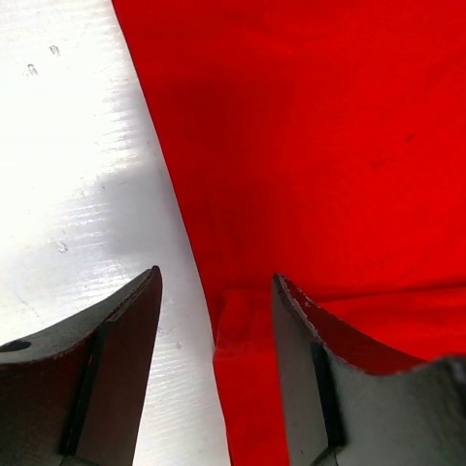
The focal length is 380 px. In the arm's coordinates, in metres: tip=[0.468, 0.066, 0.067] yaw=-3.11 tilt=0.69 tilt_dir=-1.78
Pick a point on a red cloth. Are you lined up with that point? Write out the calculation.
Red cloth: pixel (351, 145)
Going straight down, the gripper lands at: (201, 249)
Error right in the picture ≈ 0.080 m
Error up in the picture ≈ 0.054 m
Picture right, in the arm's axes = (cos(yaw), sin(yaw)) = (cos(-3.11), sin(-3.11)) = (-1.000, -0.032)
Picture up, in the arm's axes = (-sin(yaw), cos(yaw)) = (0.032, -1.000)
Move = error right × picture right + error up × picture up = 0.080 × (-1.000, -0.032) + 0.054 × (0.032, -1.000) = (-0.078, -0.057) m
New position = tip + move = (0.468, 0.066) + (-0.078, -0.057) = (0.390, 0.009) m
Distance to move = √((-0.078)² + (-0.057)²) = 0.097 m
Lined up (within 0.02 m)? 0.097 ≥ 0.02, so no
